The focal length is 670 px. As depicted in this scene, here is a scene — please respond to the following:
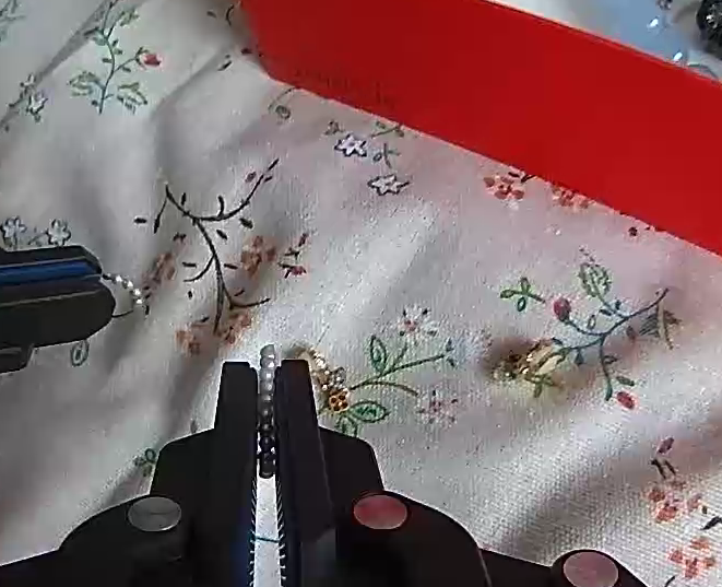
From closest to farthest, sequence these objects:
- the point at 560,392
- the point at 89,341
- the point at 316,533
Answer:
the point at 316,533 < the point at 560,392 < the point at 89,341

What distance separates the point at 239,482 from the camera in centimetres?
9.0

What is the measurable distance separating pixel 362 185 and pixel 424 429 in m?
0.066

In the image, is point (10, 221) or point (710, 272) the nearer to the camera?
point (710, 272)

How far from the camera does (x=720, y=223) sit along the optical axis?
15.0 cm

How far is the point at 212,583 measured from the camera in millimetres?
74

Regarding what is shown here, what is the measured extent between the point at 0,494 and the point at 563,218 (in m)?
0.162

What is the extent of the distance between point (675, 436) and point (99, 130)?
0.185 m

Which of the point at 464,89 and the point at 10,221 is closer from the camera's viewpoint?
the point at 464,89

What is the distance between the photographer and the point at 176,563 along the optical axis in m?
0.076

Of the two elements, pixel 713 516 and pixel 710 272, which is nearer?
pixel 713 516

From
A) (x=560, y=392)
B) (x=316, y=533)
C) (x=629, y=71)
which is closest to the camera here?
(x=316, y=533)

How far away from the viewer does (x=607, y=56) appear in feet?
0.416

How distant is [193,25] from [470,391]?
5.90 inches

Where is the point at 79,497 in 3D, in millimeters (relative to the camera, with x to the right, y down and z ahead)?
(-68, 53, 153)

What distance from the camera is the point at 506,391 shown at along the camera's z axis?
15.2 cm

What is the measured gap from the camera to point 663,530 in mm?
132

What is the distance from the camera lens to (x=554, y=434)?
146 millimetres

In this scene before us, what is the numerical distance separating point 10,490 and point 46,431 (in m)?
0.019

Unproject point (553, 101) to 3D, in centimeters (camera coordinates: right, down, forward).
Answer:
(4.5, -4.3, 14.7)

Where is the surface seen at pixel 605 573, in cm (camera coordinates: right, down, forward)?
(3.0, 3.4, 7.3)

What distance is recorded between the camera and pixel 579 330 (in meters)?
0.156

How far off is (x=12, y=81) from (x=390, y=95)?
140 mm
